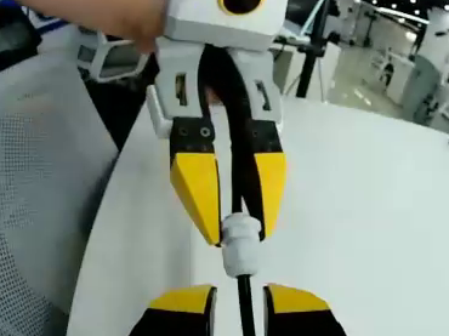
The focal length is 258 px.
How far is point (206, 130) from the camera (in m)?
0.137
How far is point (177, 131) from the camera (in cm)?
13.2
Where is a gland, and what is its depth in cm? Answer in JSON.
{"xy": [241, 239], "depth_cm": 12.0}
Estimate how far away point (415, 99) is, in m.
2.773
